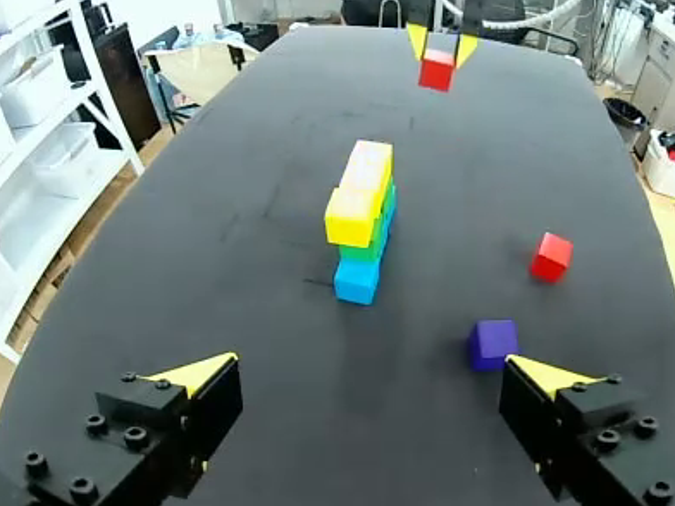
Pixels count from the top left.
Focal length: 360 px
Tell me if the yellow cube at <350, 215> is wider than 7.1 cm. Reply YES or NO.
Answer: NO
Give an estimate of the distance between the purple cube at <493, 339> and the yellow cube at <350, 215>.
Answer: 13.8 cm
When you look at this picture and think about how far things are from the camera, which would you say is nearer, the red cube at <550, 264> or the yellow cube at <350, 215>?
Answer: the yellow cube
